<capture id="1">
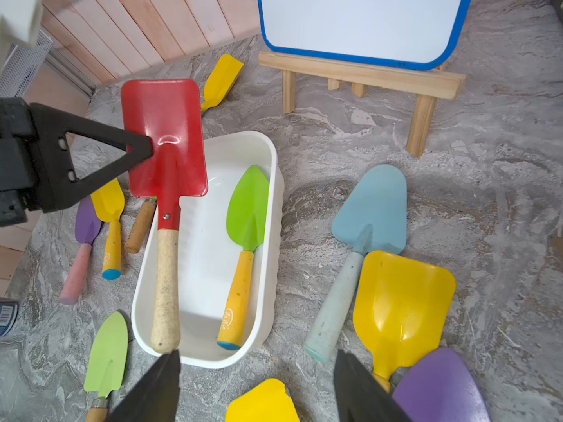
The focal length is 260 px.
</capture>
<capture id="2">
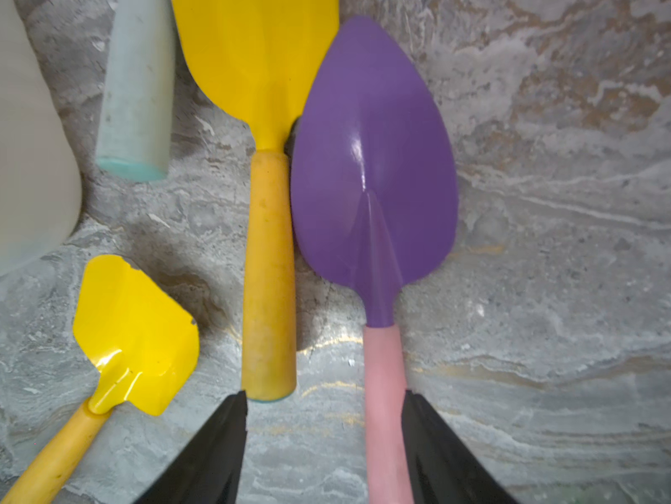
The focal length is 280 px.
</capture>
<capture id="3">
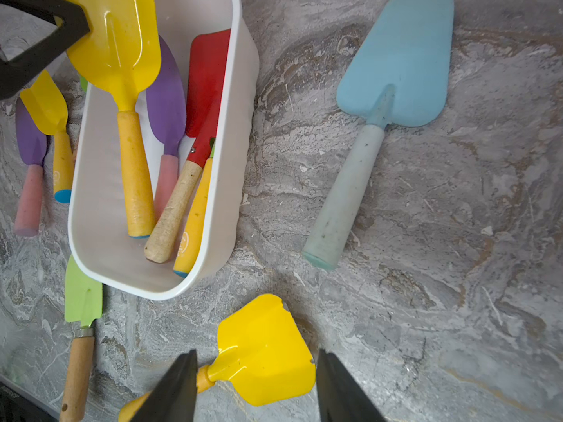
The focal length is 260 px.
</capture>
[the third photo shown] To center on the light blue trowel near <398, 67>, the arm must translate right.
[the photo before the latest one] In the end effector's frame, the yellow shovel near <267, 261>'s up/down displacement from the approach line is 2.7 centimeters up.
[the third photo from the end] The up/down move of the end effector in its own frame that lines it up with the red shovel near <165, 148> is 3.7 centimeters up.
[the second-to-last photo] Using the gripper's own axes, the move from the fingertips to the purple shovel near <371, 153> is 1.8 centimeters right, 6.8 centimeters up and 6.2 centimeters forward.
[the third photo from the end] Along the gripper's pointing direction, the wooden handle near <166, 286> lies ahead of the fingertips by 9.3 centimeters.
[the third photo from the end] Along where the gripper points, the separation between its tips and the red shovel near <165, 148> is 16.1 centimeters.
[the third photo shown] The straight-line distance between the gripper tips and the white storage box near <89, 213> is 24.3 centimeters.
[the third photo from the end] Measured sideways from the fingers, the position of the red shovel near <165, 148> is 8.2 centimeters left.
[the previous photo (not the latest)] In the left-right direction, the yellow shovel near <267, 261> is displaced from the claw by 2.7 centimeters left.
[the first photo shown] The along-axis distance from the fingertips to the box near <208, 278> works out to 21.6 centimeters.
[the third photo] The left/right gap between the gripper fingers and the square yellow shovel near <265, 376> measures 0.4 centimeters right.
